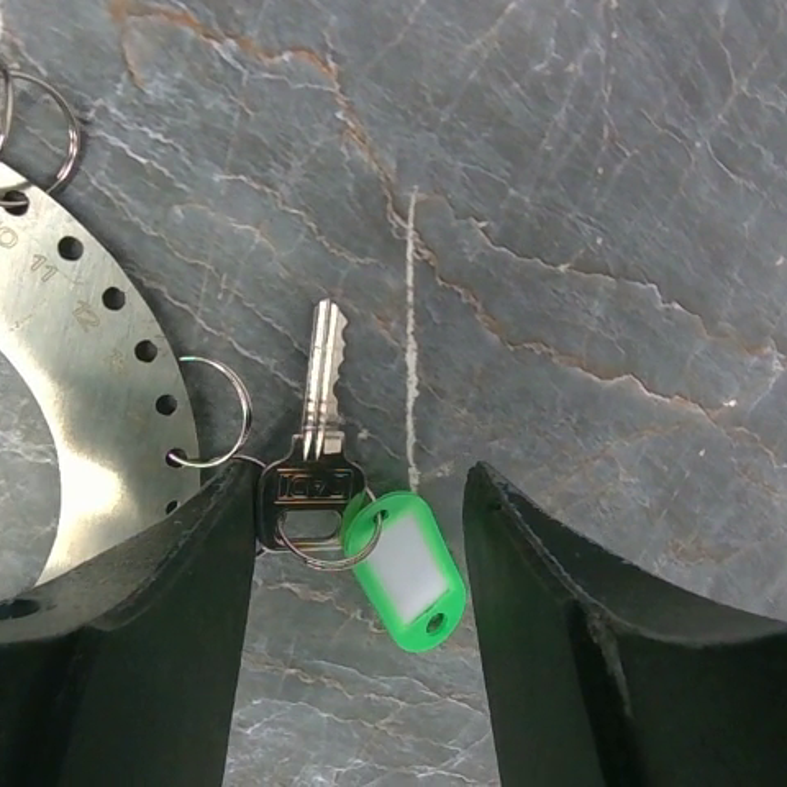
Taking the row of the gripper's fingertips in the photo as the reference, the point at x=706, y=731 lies below it.
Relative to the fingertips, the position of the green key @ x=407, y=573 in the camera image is lower.
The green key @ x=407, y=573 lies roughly 25 mm from the fingertips.
